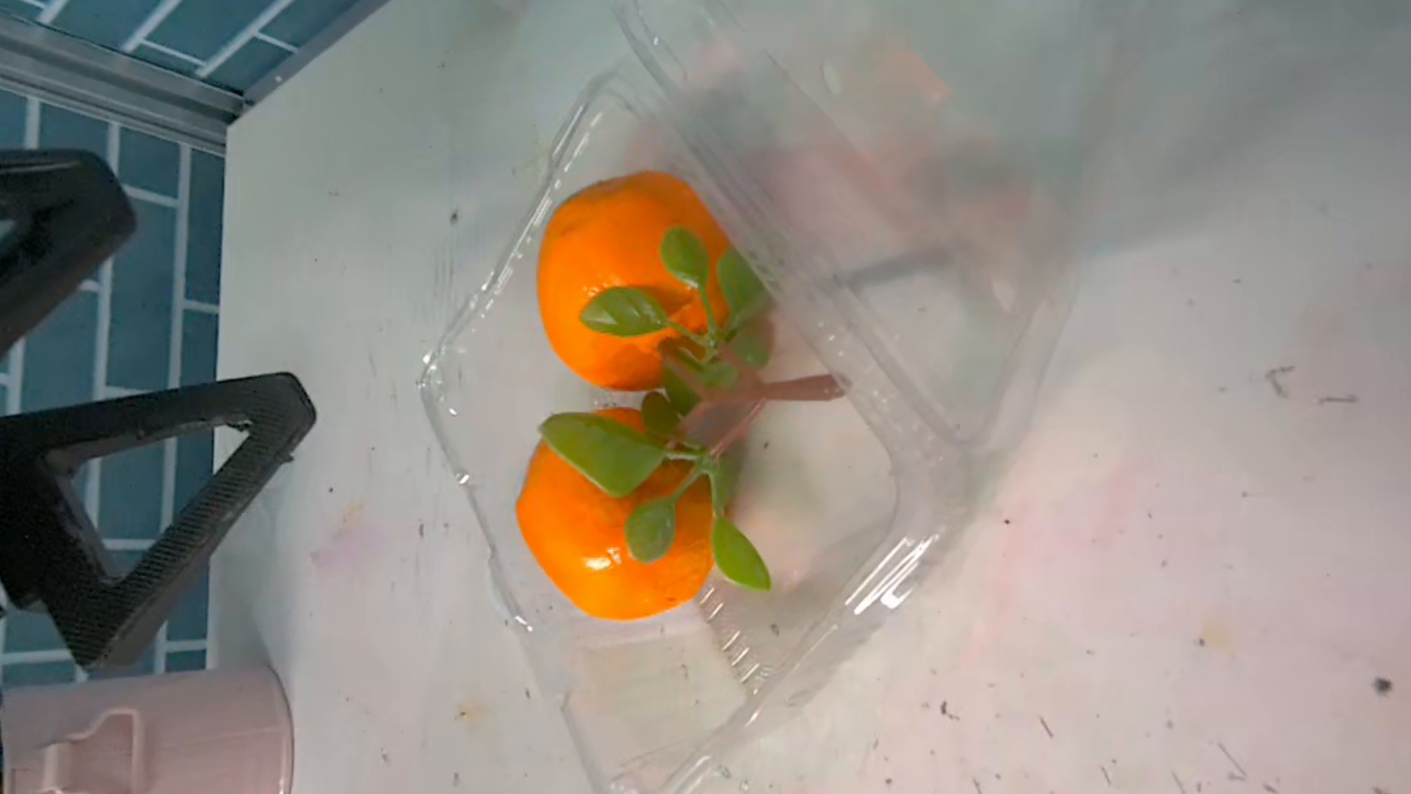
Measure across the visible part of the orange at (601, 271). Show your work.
True size: about 4.8 cm
Edge pixels: (539, 255), (697, 297)
Apparent size = sqrt((697 - 539)^2 + (297 - 255)^2) = 163 px
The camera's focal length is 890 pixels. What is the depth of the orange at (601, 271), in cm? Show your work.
Depth = focal length * true size / apparent size = 890 * 4.8 / 163 = 26.2 cm
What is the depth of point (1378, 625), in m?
0.186
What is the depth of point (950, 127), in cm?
25.8
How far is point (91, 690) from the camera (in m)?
0.426
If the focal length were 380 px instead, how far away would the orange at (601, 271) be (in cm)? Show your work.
Depth = focal length * true size / apparent size = 380 * 4.8 / 163 = 11.2 cm
